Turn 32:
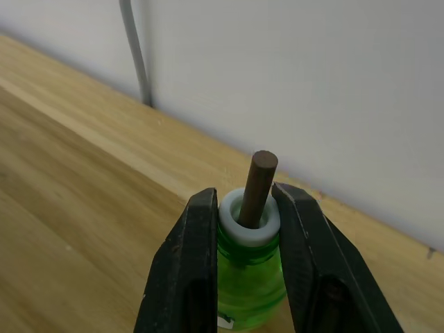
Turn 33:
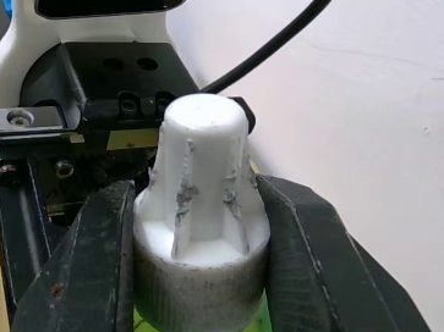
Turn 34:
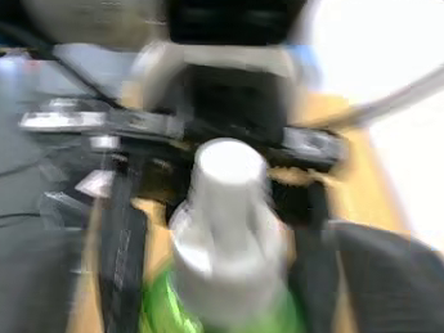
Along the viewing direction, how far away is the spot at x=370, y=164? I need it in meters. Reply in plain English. Looks like 0.574 m.
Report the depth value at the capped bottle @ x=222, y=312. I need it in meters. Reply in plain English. Roughly 0.105 m.
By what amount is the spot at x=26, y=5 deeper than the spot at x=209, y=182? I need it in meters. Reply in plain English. The spot at x=26, y=5 is 0.170 m farther back.
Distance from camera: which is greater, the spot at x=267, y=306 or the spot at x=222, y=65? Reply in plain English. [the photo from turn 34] the spot at x=222, y=65
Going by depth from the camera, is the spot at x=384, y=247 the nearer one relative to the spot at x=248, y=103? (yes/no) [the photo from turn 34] Yes.
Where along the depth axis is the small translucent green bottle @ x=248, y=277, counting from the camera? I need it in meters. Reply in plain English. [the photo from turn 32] The small translucent green bottle @ x=248, y=277 sits about 0.092 m away.
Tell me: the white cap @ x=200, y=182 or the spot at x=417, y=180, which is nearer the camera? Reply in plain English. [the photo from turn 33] Closer: the white cap @ x=200, y=182
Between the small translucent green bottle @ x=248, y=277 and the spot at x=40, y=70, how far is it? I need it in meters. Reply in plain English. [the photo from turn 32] They're about 0.274 m apart.
